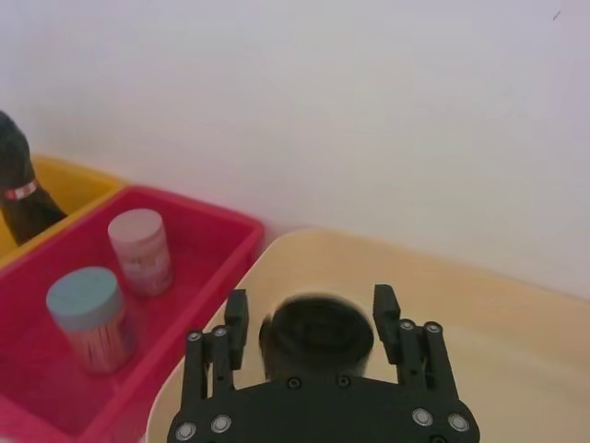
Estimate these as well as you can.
Give me the longest visible dimension of the pale pink-lidded jar located at (135, 233). Round it. Answer: around 9 cm
